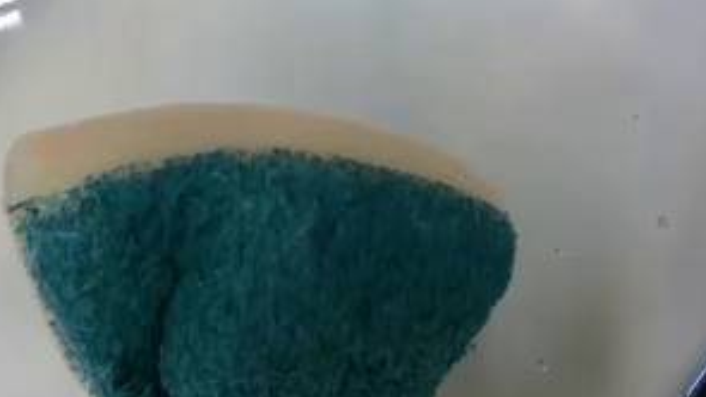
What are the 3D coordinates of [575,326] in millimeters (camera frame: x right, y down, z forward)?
(45, 27, 166)

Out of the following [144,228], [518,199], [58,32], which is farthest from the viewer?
[518,199]

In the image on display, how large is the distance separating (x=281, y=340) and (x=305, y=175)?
1.9 cm

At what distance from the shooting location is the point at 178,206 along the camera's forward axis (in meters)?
0.088

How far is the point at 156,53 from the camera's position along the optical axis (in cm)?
14.4

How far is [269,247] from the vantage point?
0.088 m

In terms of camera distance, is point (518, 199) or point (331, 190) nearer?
point (331, 190)

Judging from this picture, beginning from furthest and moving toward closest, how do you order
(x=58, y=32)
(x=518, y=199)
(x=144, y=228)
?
(x=518, y=199) > (x=58, y=32) > (x=144, y=228)

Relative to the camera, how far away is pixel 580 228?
0.163m

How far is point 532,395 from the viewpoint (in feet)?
0.545

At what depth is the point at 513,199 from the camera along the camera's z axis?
160 millimetres

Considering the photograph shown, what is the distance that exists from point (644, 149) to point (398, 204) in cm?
8.7

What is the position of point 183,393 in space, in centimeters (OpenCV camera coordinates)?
(-1.9, 2.2, 8.6)

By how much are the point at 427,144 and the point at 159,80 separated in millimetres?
53

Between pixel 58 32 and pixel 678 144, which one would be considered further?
pixel 678 144

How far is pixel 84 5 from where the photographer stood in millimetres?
141

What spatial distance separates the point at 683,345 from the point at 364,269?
105 millimetres

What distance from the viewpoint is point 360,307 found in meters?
0.093

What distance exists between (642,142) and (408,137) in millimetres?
48

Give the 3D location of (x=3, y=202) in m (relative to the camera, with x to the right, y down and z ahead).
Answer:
(-0.067, 0.001, 0.141)

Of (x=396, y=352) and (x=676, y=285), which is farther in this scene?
(x=676, y=285)

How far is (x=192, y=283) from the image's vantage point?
8.8 centimetres
